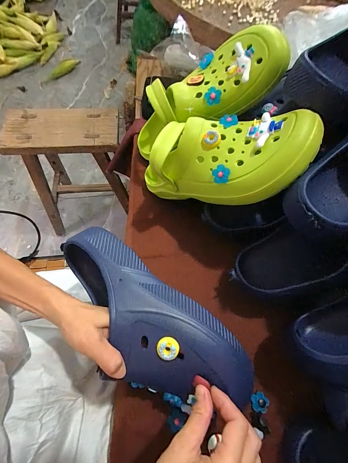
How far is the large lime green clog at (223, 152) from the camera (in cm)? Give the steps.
Opposite edges: (146, 167), (316, 155)
Physical size ≈ 25.1 cm
Size in pixels = √((316 - 146)² + (167 - 155)²) = 170 px
Focal length ≈ 240 px
Depth = focal length · physical size / size in pixels = 240 · 25.1 / 170 = 35.4 cm
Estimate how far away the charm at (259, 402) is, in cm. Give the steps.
Opposite edges: (260, 391), (260, 413)
Physical size ≈ 3.2 cm
Size in pixels = 413 - 391 = 22 px
Depth = focal length · physical size / size in pixels = 240 · 3.2 / 22 = 34.9 cm
